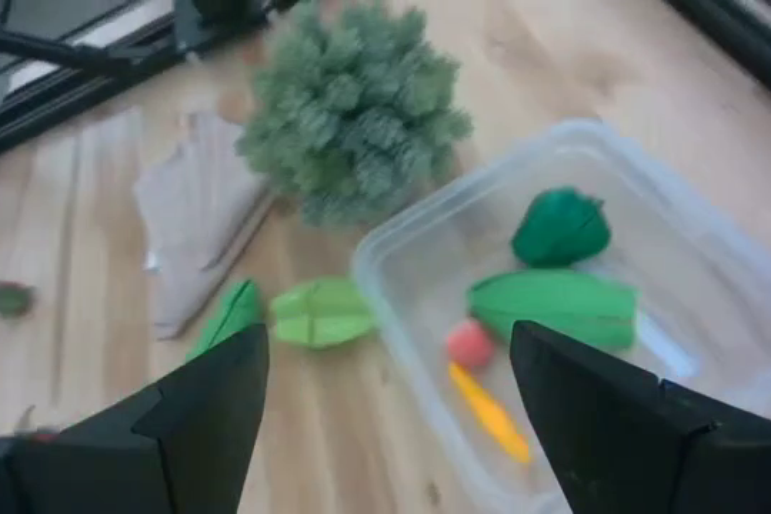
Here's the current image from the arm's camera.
Operator: In the camera image, which side of the green pod located at (x=553, y=303), left or right, is the one nearer the gripper?
Robot: left
Operator: From the wrist camera's view, on which side of the gripper, left or right, could another object sit without sharing the green pod located at (x=553, y=303)'s side?
Robot: left
